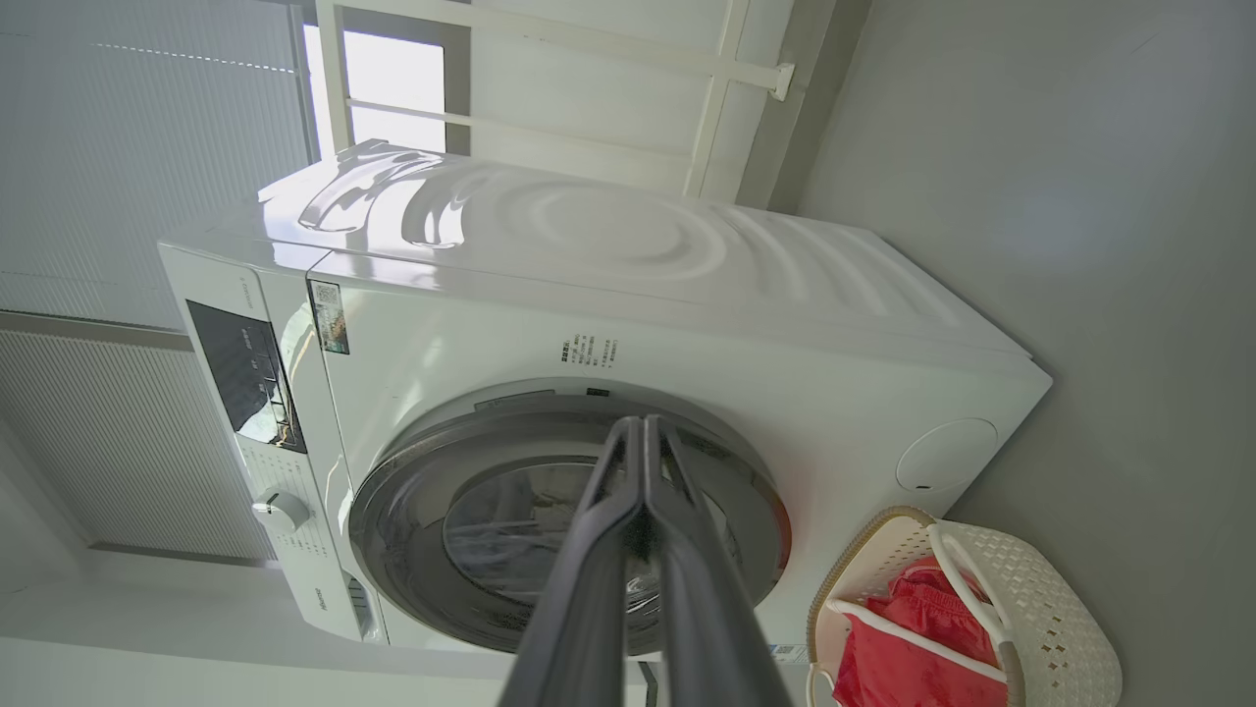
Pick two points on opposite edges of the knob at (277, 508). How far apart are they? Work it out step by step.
Physical size: about 5.3 cm
Edge pixels: (263, 494), (297, 528)
Apparent size = sqrt((297 - 263)^2 + (528 - 494)^2) = 48 px
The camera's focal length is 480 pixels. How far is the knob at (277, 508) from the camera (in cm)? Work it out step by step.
Depth = focal length * physical size / apparent size = 480 * 5.3 / 48 = 53.0 cm
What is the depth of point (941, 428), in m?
0.48
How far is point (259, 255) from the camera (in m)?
0.40
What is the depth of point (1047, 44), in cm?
51.7
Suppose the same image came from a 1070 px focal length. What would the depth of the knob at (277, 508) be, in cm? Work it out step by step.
Depth = focal length * physical size / apparent size = 1070 * 5.3 / 48 = 118.1 cm
